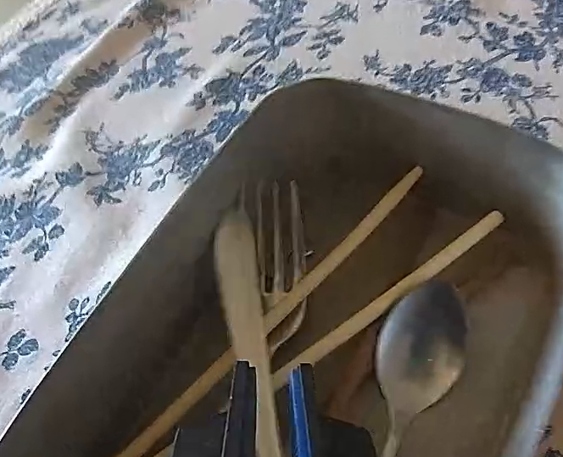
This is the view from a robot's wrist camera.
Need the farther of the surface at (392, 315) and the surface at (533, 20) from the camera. the surface at (533, 20)
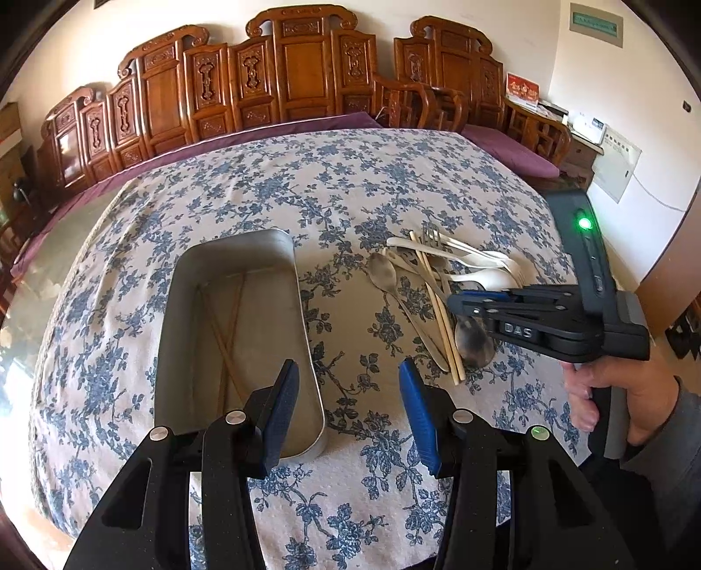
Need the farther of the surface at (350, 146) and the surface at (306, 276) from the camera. the surface at (350, 146)
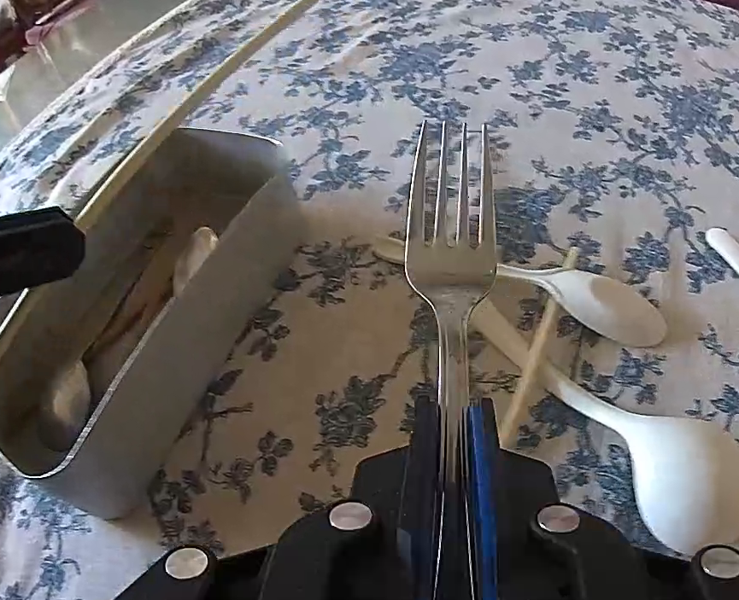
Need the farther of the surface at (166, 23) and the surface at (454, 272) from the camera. the surface at (166, 23)
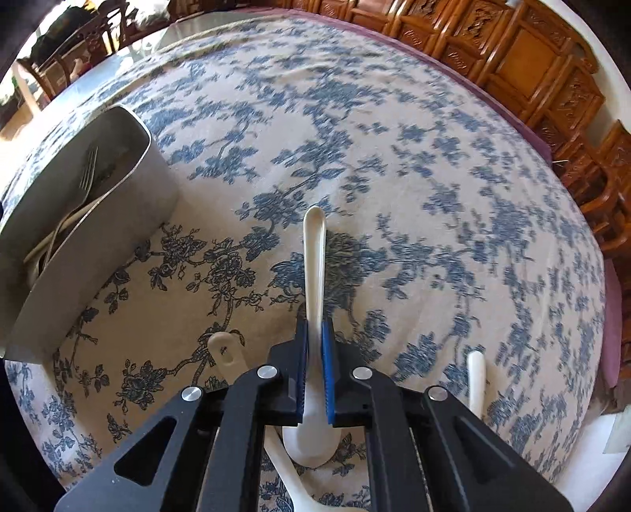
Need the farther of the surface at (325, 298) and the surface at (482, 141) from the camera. the surface at (482, 141)
